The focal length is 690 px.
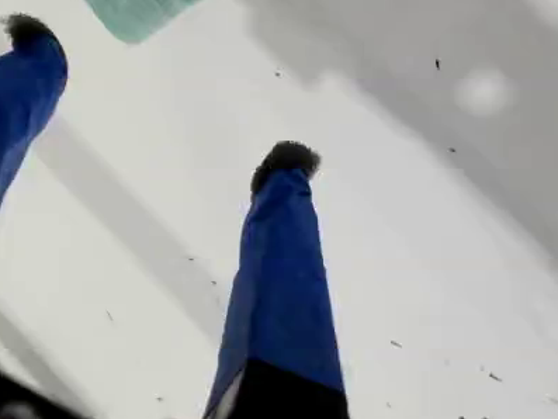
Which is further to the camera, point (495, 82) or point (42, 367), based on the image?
point (42, 367)

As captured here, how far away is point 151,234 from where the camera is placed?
0.290m

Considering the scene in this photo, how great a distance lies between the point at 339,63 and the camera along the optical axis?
211 millimetres

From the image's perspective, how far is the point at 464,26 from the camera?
190 millimetres

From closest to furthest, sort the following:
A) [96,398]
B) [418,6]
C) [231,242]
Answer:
[418,6] < [231,242] < [96,398]

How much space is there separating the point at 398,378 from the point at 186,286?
0.316 feet

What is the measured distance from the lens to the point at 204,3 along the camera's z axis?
0.220 metres

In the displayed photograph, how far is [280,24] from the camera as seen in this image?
21.2 centimetres

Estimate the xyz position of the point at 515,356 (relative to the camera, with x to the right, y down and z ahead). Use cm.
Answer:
(8.0, 5.0, 23.7)

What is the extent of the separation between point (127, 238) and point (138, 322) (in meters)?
0.048

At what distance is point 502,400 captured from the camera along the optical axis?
248 mm

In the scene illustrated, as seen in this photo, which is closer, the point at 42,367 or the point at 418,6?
the point at 418,6

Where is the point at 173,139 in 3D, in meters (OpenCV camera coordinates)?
(-0.040, -0.026, 0.257)

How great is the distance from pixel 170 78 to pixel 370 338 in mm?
122

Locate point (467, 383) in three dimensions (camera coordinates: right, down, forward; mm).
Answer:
(68, 63, 253)

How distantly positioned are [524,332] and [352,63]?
0.345 ft

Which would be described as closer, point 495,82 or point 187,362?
point 495,82

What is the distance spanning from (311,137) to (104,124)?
0.089 meters

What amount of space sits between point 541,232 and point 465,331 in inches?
1.93

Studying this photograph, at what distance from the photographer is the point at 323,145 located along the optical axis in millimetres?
228

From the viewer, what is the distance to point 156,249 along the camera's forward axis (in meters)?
0.293

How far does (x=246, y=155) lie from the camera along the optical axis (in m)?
0.245

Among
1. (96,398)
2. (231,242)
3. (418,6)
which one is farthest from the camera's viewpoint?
(96,398)
